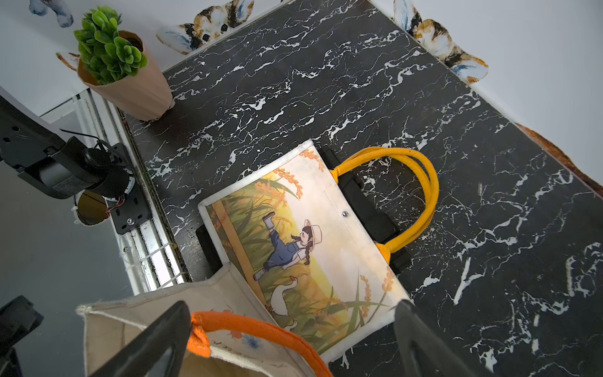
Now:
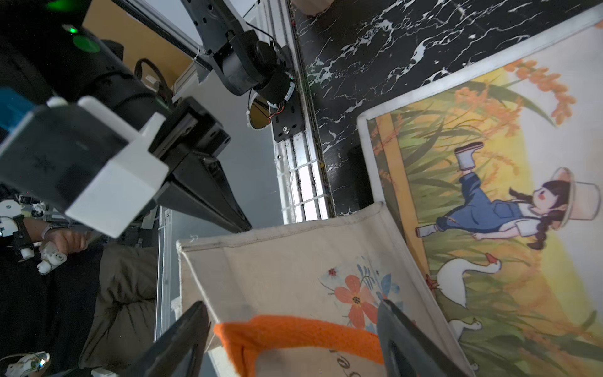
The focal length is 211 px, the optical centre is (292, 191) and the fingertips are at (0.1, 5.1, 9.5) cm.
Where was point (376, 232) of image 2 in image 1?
[229, 286]
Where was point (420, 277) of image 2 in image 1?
[262, 308]
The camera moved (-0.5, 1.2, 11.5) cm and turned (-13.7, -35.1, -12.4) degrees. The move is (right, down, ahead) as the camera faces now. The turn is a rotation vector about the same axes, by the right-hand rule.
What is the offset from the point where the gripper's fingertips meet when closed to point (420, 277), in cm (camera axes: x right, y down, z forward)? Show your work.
In image 1: (262, 308)
Lens distortion: small
Corrected for the turn = (262, 308) rotated by (13.7, 35.1, 12.4) degrees = (375, 259)
Shift in x = 375 - 420 = -45 px
Pixels from centre = 375 - 292 = 83 px
Depth = (focal length · move right - pixels from centre · move ahead) / shift = (211 · (-0.5) - 83 · 11.5) / (-45) = (-105.5 - 954.5) / (-45) = -1060 / (-45) = 23.6 cm
Right of the camera ≈ 14.3 cm
Down from the camera ≈ 9.1 cm
Offset = (right, down, depth) - fingertips = (14.3, 9.1, 23.6) - (0.1, 5.1, 9.5) = (14.2, 4.0, 14.1) cm
Is that point where the fingertips would close? no
